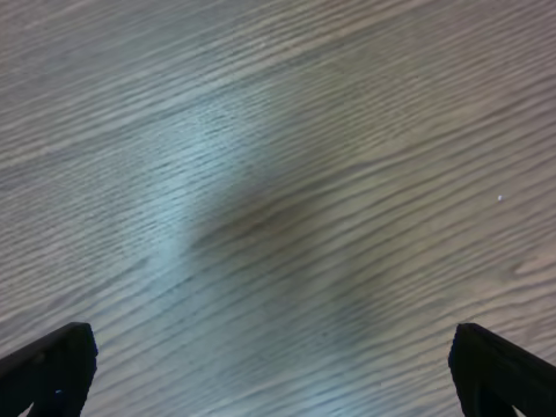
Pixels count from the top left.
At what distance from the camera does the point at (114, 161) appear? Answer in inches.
around 9.7 inches
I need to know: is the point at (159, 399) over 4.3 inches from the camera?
yep
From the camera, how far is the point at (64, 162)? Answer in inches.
around 9.5 inches
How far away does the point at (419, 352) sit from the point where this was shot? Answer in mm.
around 280 millimetres
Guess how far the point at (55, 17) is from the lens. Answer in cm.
around 23.3 centimetres
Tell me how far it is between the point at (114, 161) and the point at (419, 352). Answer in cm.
around 25.6 centimetres
